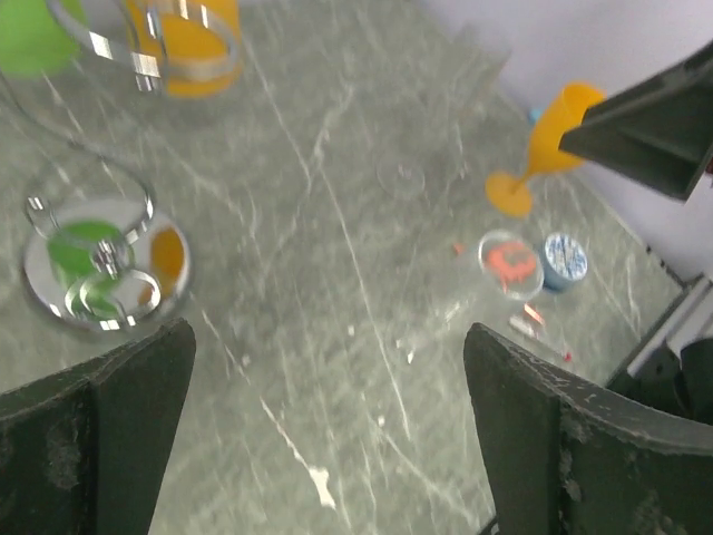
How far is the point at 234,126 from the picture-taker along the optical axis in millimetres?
575

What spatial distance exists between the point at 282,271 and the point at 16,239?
247mm

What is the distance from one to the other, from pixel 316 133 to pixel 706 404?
0.515 metres

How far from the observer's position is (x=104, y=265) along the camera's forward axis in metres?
0.421

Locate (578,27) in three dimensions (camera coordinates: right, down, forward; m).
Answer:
(0.327, -0.353, 0.709)

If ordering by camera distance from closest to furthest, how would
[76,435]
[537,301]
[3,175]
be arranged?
[76,435]
[3,175]
[537,301]

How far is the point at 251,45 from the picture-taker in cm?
65.2

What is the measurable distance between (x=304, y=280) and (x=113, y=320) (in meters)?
0.187

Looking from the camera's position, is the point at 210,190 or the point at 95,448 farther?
the point at 210,190

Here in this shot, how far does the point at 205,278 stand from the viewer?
1.549ft

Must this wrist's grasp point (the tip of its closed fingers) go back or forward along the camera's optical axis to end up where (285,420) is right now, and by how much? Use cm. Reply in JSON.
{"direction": "forward", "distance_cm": 28.4}

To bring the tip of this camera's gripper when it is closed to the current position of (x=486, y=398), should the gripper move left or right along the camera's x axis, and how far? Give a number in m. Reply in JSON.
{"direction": "right", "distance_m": 0.043}

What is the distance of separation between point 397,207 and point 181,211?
0.254m

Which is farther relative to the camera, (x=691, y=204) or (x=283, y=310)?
(x=691, y=204)

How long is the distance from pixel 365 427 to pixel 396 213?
26.1 centimetres

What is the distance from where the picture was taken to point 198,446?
0.399m

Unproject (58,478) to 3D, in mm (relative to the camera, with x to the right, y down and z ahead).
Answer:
(-50, 35, 79)

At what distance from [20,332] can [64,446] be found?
392 millimetres

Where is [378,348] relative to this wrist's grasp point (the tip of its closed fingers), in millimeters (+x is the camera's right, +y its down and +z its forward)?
(31, 65, 349)

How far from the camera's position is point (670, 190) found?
0.918ft

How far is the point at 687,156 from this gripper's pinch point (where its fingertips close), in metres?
0.244

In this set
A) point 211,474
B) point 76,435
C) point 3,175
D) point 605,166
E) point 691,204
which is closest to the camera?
point 76,435

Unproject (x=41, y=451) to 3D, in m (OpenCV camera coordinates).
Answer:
(-0.050, 0.029, 0.074)

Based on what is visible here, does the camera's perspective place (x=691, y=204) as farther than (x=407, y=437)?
Yes

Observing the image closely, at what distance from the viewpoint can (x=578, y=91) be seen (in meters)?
0.557

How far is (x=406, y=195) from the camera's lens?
24.13 inches

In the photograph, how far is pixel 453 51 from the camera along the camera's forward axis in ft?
2.646
